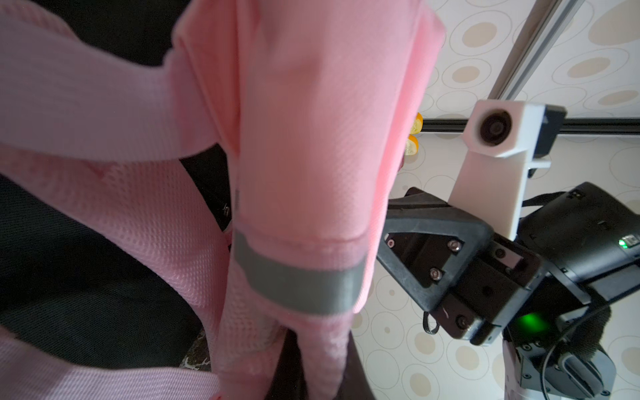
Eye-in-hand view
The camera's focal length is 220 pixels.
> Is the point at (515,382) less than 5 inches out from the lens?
No
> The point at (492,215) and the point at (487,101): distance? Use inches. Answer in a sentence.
In the real scene, the point at (492,215) and the point at (487,101) are separated by 2.9 inches, point to point.
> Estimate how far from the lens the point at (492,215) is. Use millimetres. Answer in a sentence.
The point at (492,215) has a depth from the camera of 160 millimetres.
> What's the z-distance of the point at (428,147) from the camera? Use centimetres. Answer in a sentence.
The point at (428,147) has a depth from the camera of 79.7 centimetres.
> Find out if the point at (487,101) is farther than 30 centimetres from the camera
No
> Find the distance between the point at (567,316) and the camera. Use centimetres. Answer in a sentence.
The estimated depth of the point at (567,316) from the camera is 18.3 centimetres.
